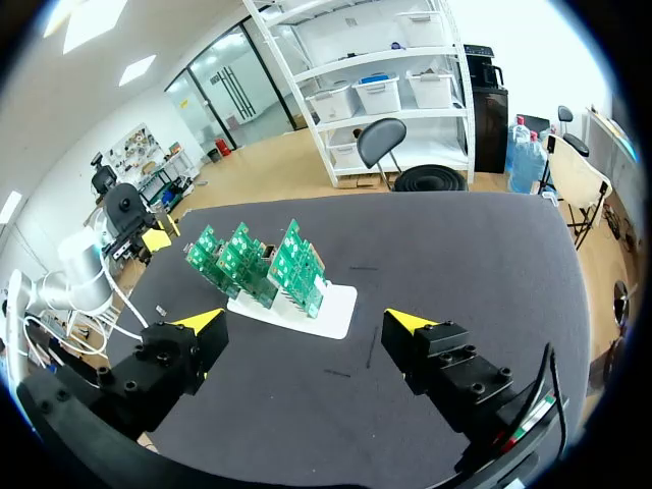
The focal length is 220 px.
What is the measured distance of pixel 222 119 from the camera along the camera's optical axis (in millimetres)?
3509

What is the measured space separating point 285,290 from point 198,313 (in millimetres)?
298

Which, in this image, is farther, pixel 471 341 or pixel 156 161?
pixel 156 161

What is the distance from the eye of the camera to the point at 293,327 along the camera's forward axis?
29.3 cm

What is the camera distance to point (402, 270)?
0.955 feet

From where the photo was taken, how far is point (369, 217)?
38.8 cm

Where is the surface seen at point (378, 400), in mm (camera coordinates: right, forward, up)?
(76, 185, -187)

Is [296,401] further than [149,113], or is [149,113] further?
[149,113]

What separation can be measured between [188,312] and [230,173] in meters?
3.038

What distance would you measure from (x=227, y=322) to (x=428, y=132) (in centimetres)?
196.8

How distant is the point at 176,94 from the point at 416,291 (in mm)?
5131

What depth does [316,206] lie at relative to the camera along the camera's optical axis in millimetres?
470

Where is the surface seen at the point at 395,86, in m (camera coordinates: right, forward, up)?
(0.496, 0.975, 0.903)

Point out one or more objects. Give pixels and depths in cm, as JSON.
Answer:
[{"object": "green boards", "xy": [254, 263], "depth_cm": 27.1}]

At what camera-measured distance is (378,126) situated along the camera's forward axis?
29.50 inches

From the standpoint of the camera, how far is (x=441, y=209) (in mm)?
332

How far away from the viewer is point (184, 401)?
248mm

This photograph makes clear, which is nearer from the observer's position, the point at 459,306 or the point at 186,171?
the point at 459,306
